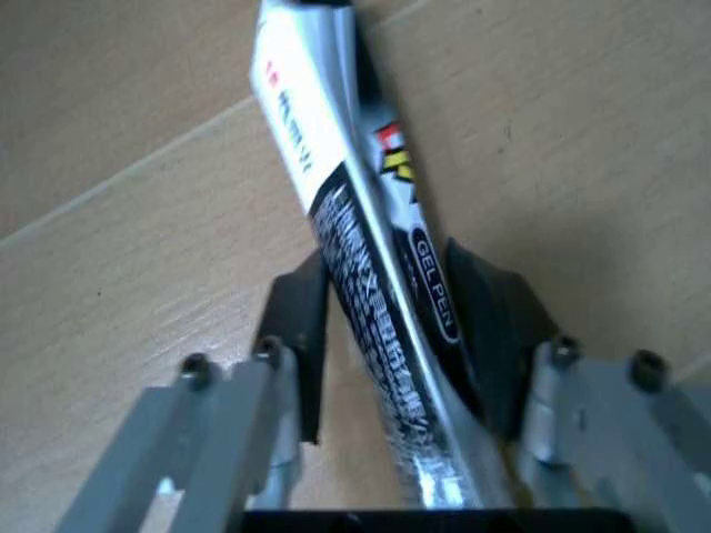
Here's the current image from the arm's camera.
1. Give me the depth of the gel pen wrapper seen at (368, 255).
10.6 cm
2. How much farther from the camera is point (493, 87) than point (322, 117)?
3.7 cm
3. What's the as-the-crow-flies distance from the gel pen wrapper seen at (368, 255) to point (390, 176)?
2.0 cm
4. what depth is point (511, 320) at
9.3 cm
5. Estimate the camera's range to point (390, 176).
10.9 cm
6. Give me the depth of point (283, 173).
13.6 cm
